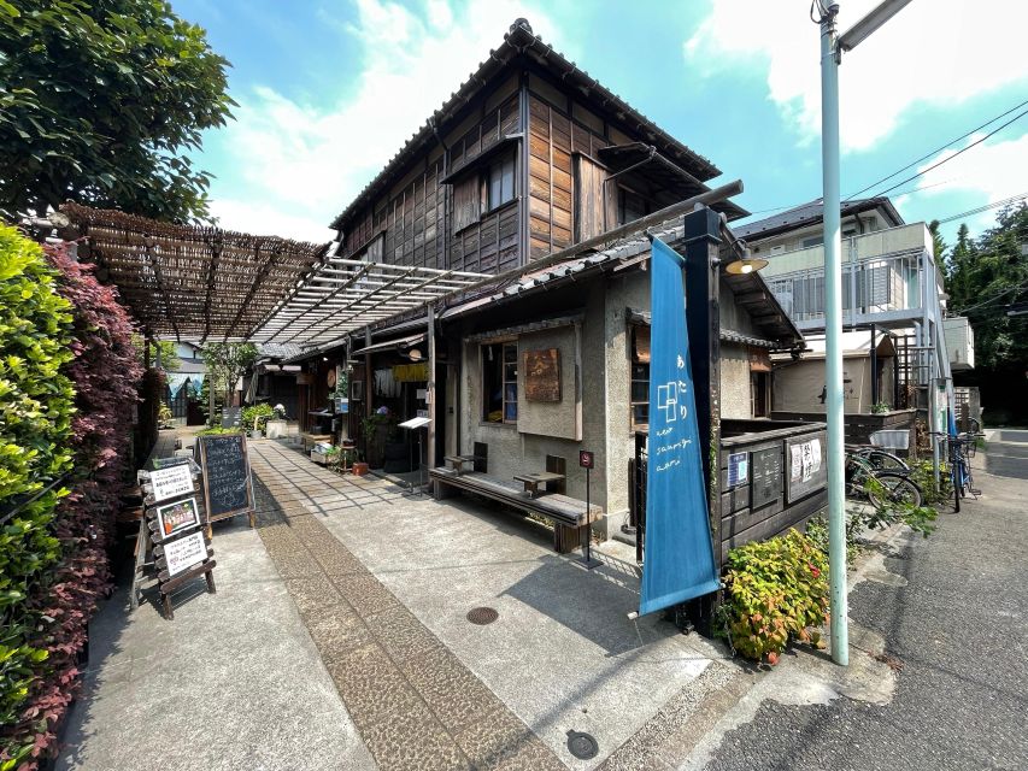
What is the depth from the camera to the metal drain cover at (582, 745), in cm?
270.7
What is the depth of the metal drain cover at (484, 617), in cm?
421.5
